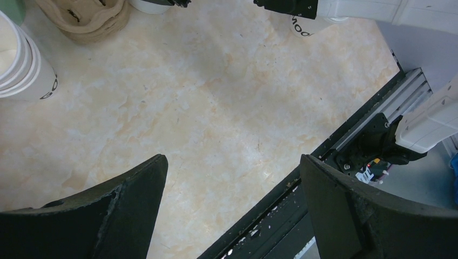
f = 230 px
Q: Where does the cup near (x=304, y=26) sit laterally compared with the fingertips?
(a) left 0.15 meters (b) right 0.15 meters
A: (b)
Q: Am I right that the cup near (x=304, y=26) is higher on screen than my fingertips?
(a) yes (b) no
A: (a)
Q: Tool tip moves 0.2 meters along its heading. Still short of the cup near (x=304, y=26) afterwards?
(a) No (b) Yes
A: (b)
